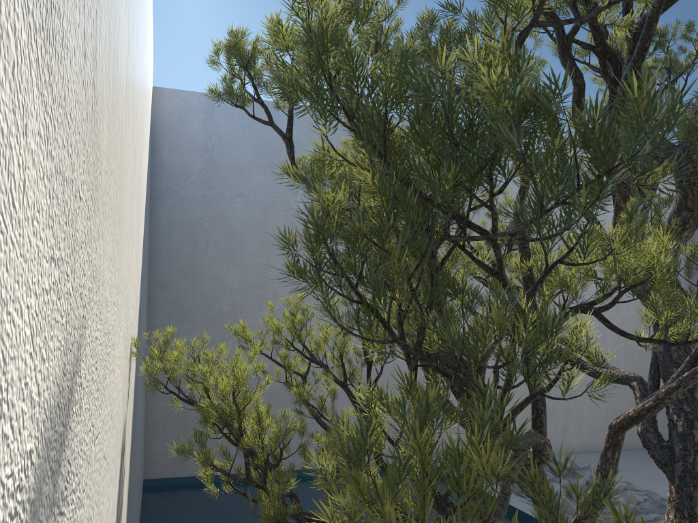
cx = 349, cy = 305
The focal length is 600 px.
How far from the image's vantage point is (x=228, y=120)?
4.41 meters

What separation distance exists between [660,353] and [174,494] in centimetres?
314

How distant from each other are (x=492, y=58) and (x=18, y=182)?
42cm

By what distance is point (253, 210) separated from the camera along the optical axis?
4.45m

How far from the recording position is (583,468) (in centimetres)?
457

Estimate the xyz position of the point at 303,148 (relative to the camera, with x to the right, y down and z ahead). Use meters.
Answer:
(-0.34, -1.19, 4.57)

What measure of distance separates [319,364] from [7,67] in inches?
61.9

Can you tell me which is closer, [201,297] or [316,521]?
[316,521]

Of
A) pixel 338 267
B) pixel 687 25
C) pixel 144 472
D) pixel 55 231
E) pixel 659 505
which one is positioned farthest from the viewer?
pixel 144 472

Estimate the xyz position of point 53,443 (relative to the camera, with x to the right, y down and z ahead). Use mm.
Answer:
(-208, 97, 424)

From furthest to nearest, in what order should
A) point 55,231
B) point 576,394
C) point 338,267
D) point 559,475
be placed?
1. point 576,394
2. point 338,267
3. point 559,475
4. point 55,231

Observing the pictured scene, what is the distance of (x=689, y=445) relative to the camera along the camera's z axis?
186 cm

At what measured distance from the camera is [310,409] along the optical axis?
1.89 m

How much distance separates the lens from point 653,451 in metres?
1.93

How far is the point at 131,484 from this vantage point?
197 cm

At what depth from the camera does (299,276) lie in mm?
648

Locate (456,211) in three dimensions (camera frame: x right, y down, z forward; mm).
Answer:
(124, -108, 697)

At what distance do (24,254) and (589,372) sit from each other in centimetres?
220

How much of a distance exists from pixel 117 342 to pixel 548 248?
0.77 m

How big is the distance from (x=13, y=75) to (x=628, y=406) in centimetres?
588

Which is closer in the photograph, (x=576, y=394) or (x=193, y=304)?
(x=193, y=304)

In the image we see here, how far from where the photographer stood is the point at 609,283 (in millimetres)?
1033

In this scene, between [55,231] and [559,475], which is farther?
[559,475]
